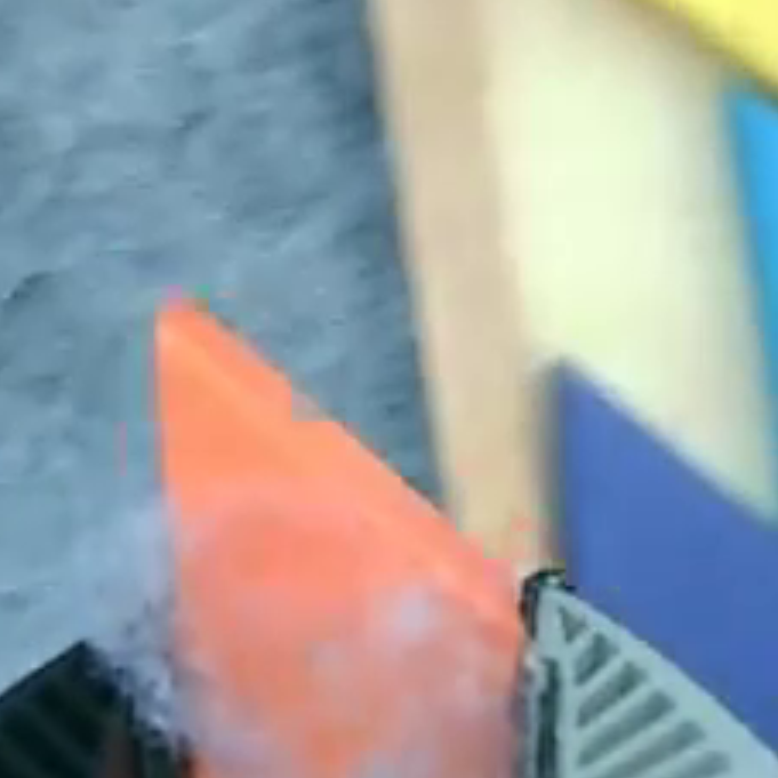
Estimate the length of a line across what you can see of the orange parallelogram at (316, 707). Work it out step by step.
Actual size ≈ 2.5 cm
Opposite edges: (188, 717), (510, 692)
Apparent size = √((510 − 188)² + (717 − 692)²) = 323 px
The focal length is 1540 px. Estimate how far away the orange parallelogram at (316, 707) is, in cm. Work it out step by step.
Distance = focal length × actual size / apparent size = 1540 × 2.5 / 323 = 11.9 cm
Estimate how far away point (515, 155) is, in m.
0.158
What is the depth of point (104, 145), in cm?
16.3
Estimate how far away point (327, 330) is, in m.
0.167
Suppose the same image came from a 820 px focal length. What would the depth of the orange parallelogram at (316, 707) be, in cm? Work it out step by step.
Distance = focal length × actual size / apparent size = 820 × 2.5 / 323 = 6.3 cm
